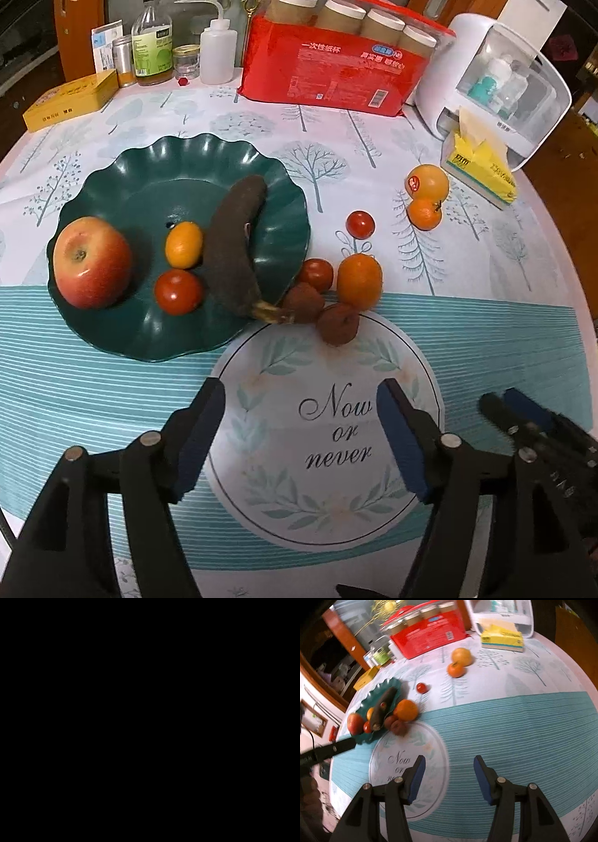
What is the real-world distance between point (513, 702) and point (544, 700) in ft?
0.236

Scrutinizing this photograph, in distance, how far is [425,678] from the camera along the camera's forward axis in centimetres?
29.4

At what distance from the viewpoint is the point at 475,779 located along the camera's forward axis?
0.146 metres

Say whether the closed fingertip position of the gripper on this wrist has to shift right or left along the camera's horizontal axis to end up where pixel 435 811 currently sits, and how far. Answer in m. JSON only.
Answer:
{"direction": "left", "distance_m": 0.022}

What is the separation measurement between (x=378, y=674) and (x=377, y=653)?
125mm

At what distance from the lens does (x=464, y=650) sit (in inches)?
9.13

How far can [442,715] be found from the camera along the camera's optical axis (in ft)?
0.705

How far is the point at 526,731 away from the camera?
150mm

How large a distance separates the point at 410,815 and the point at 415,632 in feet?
1.746

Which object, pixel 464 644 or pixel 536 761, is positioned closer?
pixel 536 761

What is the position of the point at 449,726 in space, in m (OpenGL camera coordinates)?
(0.000, 0.004, -0.199)

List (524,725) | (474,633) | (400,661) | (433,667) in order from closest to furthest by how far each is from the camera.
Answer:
(524,725), (433,667), (474,633), (400,661)

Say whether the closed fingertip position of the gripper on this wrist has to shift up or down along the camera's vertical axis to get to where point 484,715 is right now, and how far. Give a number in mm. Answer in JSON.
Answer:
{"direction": "up", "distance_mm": 58}

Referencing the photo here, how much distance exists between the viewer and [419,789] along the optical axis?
0.534 feet

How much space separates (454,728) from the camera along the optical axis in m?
0.194

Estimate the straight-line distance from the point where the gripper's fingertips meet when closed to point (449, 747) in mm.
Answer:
51

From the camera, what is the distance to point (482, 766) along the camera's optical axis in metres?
0.095

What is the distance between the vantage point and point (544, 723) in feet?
0.469

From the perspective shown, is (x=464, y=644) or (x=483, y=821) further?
(x=464, y=644)

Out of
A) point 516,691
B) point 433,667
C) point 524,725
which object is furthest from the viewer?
point 433,667

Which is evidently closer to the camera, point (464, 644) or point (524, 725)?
point (524, 725)

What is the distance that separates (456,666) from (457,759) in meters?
0.194

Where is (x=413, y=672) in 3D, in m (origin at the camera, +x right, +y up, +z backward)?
(-0.119, 0.185, -0.337)

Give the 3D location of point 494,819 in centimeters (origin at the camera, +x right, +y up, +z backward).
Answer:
(2.5, -5.0, -4.3)

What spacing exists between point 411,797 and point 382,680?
518 mm

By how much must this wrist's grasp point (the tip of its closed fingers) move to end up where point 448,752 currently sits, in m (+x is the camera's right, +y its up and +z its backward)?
(-0.002, -0.002, -0.048)

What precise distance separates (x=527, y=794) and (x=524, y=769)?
0.087 metres
